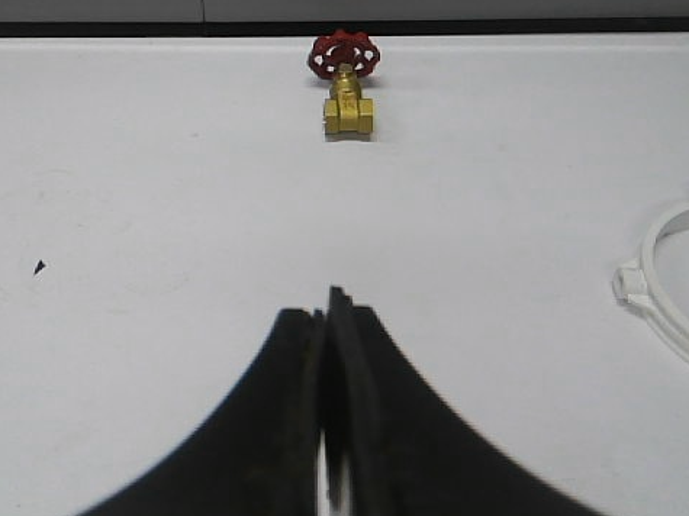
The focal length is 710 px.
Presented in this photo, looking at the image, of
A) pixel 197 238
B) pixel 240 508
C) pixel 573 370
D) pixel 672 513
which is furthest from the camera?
pixel 197 238

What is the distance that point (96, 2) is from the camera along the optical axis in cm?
53.3

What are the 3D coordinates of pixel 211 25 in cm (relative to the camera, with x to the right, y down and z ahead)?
(-10.9, -18.9, 56.3)

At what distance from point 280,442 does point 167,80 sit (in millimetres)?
486

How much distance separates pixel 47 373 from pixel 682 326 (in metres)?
0.33

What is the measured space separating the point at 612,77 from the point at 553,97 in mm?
55

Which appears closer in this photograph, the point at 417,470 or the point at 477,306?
the point at 417,470

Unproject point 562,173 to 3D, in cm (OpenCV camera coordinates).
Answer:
(14.4, -5.7, 47.5)

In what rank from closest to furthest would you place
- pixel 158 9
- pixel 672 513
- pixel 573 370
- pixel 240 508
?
pixel 240 508
pixel 672 513
pixel 573 370
pixel 158 9

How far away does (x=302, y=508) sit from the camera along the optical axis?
6.8 centimetres

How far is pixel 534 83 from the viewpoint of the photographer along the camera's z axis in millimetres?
533

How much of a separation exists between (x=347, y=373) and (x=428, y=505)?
32mm

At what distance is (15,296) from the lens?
399 millimetres

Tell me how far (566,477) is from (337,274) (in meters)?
0.16

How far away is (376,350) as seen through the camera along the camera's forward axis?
0.11 metres

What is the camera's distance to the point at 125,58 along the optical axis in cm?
53.7

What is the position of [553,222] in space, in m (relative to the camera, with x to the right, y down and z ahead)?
(0.130, -0.022, 0.448)

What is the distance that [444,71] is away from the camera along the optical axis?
53.9 centimetres

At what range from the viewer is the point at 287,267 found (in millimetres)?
419

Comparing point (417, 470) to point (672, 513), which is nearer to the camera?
point (417, 470)

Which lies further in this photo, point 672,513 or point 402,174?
point 402,174

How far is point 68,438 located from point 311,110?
27.0 centimetres

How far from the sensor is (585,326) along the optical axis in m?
0.40
